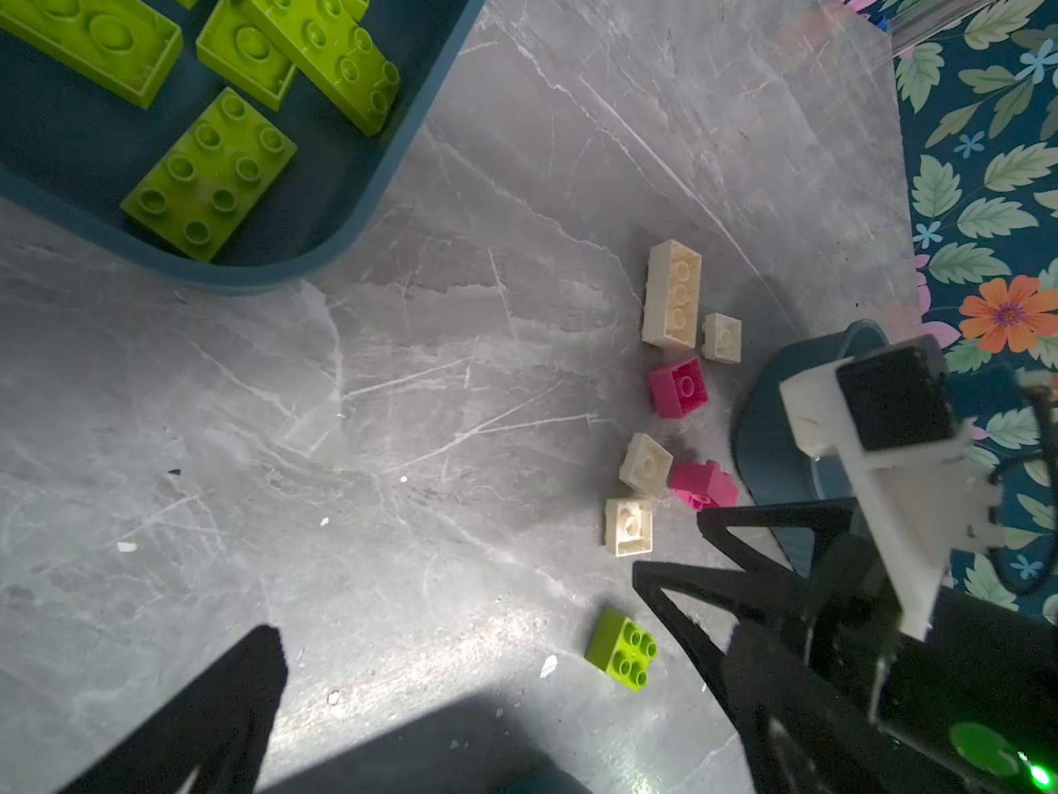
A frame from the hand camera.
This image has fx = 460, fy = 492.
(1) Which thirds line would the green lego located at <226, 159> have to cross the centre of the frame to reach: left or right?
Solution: right
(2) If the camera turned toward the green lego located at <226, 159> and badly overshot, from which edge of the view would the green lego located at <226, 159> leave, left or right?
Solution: right
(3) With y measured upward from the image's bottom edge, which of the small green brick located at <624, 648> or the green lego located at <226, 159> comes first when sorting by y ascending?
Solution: the small green brick
